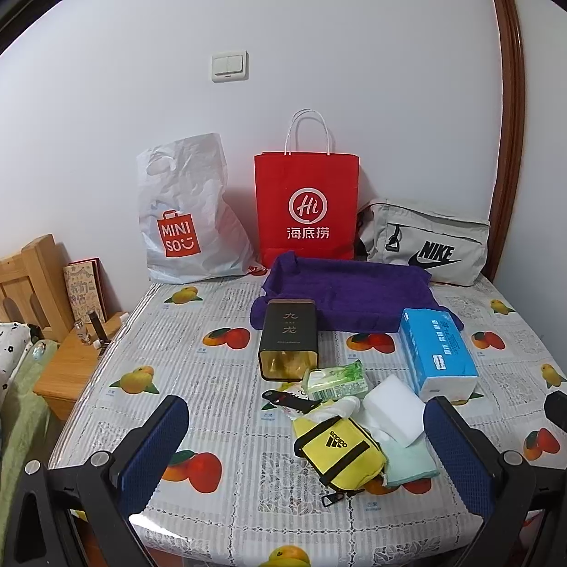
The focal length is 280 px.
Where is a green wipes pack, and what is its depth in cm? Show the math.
Location: (335, 380)
Endpoints: (302, 391), (366, 378)
Size in the image = √((366 − 302)² + (391 − 378)²) = 65 px
Real size ≈ 8.0 cm
Depth = focal length × real size ÷ size in the image = 280 × 8.0 ÷ 65 = 34.5 cm
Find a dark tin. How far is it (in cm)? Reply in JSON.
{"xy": [289, 341], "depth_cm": 37.5}
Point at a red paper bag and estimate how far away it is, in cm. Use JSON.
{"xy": [306, 211], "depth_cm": 59.8}
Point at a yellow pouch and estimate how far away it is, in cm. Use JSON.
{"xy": [338, 450], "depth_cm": 27.5}
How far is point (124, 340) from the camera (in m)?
0.45
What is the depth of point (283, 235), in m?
0.63
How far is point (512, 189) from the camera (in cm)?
62.8
